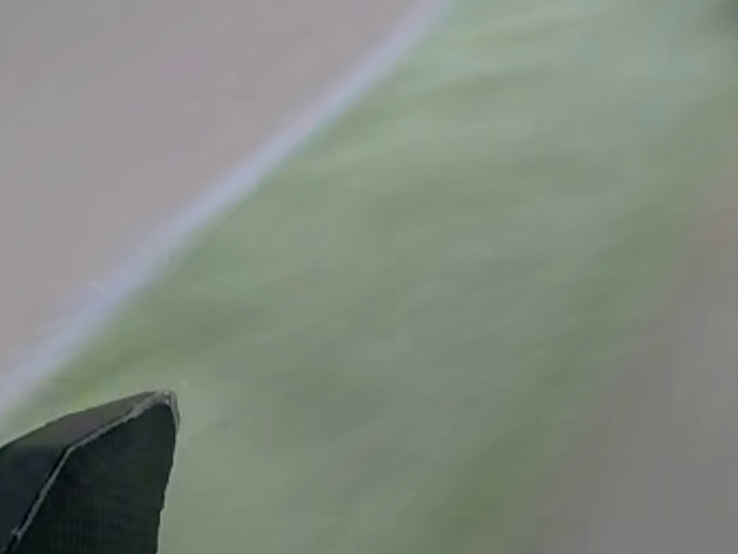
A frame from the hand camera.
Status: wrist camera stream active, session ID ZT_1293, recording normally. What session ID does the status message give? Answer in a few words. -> ZT_1293
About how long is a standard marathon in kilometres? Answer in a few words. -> About 42 kilometres
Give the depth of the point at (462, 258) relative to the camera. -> 0.206 m
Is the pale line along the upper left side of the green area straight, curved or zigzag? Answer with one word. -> Curved
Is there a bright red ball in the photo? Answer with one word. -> No
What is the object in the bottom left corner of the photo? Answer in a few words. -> A dark gripper finger
